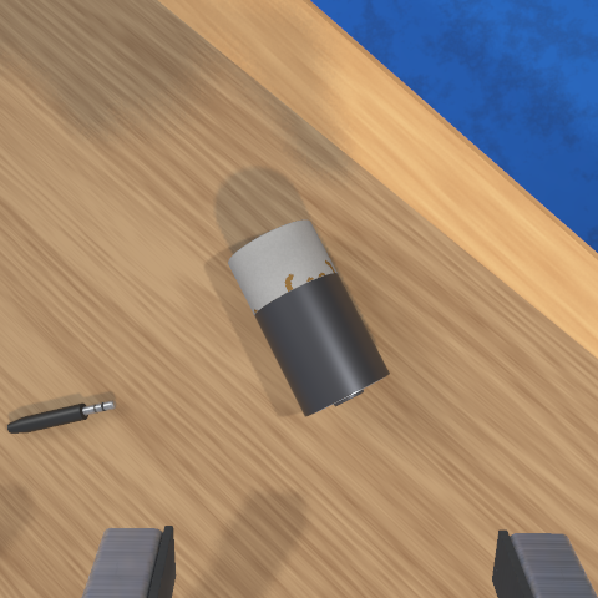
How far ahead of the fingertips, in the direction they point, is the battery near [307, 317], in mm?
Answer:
112mm ahead.
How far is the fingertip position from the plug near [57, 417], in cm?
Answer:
It measures 18.6cm.
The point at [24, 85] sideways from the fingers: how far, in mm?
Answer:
Should be 120mm left.
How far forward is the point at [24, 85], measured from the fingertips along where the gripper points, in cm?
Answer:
Around 20.9cm forward.
